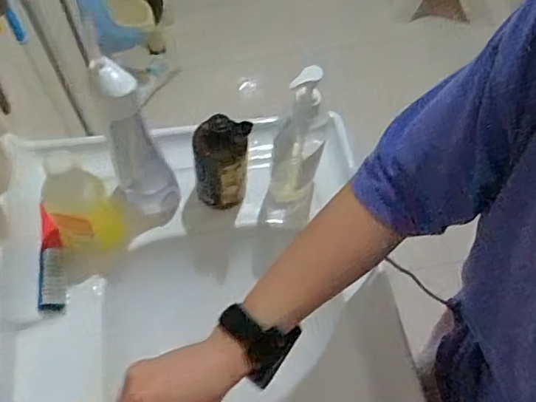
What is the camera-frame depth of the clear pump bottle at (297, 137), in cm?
62.9
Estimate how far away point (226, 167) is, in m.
0.62
